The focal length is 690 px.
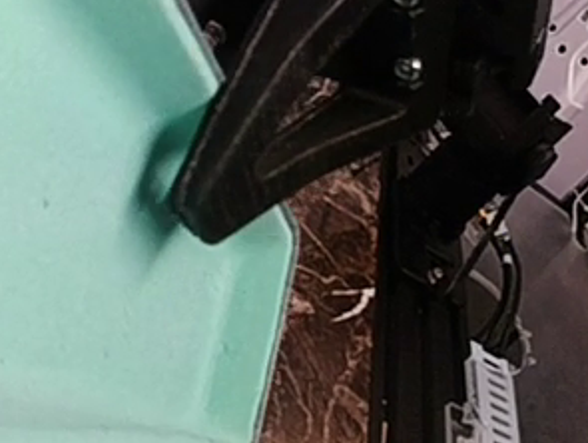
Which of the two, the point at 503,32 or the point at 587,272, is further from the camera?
the point at 587,272

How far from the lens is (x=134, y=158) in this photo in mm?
115

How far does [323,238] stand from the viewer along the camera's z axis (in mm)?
471

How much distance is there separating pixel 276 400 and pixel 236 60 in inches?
10.22

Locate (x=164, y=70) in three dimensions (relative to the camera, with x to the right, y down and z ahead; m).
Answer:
(-0.021, -0.024, 0.106)

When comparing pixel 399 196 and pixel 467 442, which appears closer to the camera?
pixel 467 442

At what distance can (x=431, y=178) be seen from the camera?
0.53 m

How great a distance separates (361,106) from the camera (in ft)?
0.51

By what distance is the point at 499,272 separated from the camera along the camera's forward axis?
577mm

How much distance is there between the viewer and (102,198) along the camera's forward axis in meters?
0.11

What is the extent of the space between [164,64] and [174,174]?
0.03 metres

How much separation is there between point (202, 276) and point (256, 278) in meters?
0.03

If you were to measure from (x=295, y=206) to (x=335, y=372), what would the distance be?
0.13 metres

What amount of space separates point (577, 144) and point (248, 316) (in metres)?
0.67

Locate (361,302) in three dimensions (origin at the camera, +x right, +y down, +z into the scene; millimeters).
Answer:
(44, 53, 446)

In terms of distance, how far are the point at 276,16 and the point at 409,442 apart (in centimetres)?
32.0

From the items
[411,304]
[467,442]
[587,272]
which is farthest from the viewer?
[587,272]

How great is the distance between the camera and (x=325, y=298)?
430 millimetres

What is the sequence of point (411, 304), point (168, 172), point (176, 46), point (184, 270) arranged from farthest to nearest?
1. point (411, 304)
2. point (184, 270)
3. point (168, 172)
4. point (176, 46)

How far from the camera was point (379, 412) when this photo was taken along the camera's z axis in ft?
1.28

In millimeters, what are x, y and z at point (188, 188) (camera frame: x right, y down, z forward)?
(-19, -6, 122)

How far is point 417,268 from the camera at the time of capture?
0.49 metres

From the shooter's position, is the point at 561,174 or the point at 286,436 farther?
the point at 561,174
